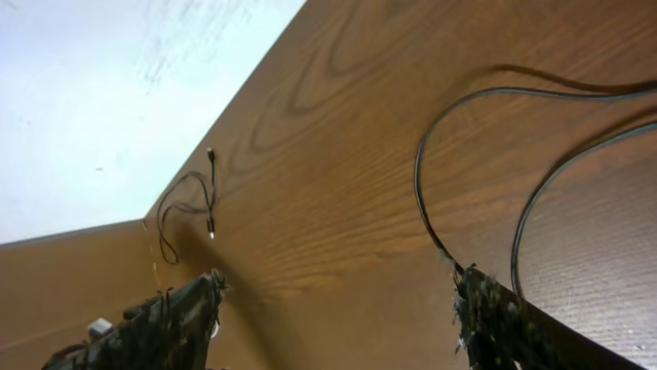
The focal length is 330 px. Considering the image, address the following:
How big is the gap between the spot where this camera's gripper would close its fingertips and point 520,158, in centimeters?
27.0

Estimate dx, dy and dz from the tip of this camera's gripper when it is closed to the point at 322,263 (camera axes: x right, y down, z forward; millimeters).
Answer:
(-3, 81, 386)

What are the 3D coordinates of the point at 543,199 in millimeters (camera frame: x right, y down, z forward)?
(189, 14, 286)

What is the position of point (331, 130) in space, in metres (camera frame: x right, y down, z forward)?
(0.007, -0.070, 0.441)

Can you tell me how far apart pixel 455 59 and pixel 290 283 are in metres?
0.40

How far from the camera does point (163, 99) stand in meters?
0.52

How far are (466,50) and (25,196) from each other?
0.78 meters

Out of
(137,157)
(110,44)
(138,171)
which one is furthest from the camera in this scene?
(138,171)

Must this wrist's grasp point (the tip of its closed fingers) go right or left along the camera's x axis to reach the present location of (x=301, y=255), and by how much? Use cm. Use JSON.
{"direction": "left", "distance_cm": 3.7}

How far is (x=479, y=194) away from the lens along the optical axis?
32.1 cm

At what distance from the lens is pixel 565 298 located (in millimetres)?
283

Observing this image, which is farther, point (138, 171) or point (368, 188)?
point (138, 171)

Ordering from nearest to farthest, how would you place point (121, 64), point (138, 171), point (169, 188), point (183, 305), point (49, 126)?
point (183, 305)
point (121, 64)
point (49, 126)
point (138, 171)
point (169, 188)

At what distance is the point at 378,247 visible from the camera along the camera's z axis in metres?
0.41

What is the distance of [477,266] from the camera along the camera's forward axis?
1.086 feet

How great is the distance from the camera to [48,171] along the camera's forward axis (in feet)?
1.88

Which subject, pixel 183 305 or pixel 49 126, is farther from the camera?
pixel 49 126

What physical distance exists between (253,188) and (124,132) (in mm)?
234

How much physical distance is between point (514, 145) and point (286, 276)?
38.4 centimetres

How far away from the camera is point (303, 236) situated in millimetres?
502

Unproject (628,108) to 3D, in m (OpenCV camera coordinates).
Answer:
(0.224, -0.055, 0.243)

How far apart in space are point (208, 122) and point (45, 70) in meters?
0.27

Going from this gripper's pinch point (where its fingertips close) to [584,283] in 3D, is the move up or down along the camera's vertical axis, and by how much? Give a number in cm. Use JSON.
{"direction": "down", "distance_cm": 4.8}

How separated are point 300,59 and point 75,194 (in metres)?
0.57

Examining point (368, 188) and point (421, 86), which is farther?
point (368, 188)

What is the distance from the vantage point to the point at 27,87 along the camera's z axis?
402mm

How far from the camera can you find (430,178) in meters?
0.35
